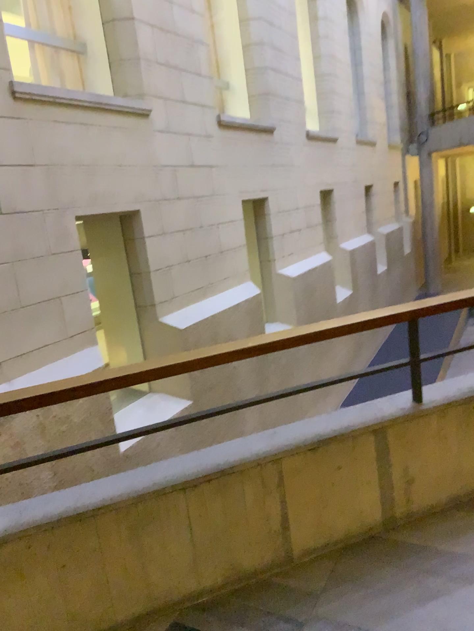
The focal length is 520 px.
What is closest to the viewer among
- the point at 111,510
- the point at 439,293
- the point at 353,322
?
the point at 111,510

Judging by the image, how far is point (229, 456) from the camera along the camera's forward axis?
2.07m

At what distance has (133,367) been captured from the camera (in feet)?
6.19

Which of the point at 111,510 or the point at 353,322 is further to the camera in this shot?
the point at 353,322

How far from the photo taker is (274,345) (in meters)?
2.01

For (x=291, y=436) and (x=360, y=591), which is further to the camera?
(x=291, y=436)

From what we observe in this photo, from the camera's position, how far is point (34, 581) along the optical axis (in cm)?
177

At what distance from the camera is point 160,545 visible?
191 centimetres

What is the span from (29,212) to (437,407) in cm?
379

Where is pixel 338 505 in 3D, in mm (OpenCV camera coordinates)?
(424, 816, 2172)

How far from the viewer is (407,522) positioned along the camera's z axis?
7.52 ft

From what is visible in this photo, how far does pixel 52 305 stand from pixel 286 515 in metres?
3.43

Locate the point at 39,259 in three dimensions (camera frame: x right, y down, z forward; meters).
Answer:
(-1.77, -0.45, 4.72)

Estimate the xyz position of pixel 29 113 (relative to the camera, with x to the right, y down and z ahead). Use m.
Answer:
(-1.79, -1.70, 4.55)

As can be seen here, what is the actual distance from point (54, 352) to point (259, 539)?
10.8ft

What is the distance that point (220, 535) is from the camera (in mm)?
1995

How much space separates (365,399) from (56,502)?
1.34 meters

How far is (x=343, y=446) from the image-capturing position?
2139mm

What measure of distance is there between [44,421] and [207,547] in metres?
2.76

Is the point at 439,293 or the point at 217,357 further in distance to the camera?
the point at 439,293

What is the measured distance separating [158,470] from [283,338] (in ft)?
2.32

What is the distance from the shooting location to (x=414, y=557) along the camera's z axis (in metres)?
2.07

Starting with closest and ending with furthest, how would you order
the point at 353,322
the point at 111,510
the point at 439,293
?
the point at 111,510
the point at 353,322
the point at 439,293
